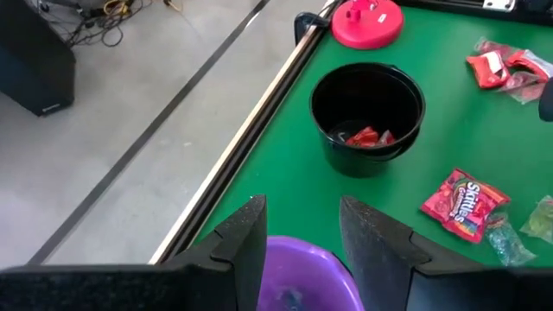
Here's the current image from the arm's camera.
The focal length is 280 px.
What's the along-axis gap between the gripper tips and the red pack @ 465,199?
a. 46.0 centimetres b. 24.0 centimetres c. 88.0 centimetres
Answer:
b
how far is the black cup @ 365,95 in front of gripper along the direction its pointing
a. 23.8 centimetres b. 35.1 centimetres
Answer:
b
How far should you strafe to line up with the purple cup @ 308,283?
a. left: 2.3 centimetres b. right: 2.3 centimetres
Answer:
b
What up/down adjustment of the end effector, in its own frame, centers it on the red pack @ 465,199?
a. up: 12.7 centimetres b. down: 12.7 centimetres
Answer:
b
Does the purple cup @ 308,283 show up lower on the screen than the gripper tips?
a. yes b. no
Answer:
a
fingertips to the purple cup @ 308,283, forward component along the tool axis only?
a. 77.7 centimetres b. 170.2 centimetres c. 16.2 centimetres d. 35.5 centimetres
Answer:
c
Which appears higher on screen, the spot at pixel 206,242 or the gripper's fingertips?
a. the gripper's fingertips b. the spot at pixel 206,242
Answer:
a
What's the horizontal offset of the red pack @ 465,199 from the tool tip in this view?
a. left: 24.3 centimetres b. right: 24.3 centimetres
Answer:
b
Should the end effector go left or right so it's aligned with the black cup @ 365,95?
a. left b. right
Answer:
b
